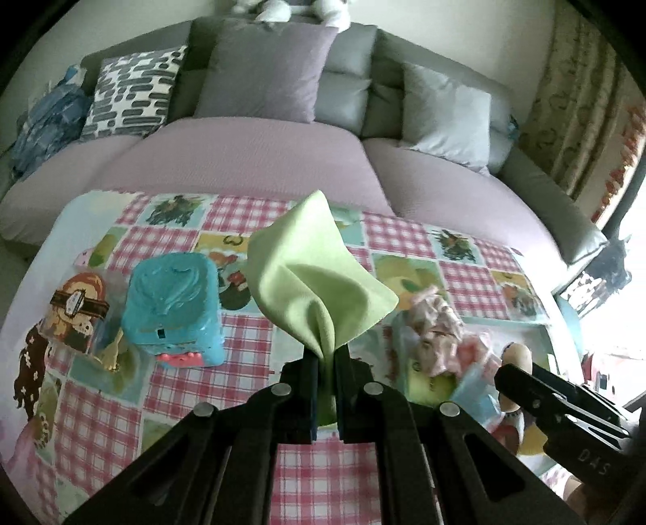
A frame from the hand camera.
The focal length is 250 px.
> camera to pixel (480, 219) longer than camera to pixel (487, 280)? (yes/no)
yes
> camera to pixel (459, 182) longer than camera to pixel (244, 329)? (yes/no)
yes
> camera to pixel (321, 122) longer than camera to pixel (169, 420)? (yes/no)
yes
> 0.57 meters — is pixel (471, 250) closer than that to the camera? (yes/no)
yes
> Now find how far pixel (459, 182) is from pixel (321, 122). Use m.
approx. 0.522 meters
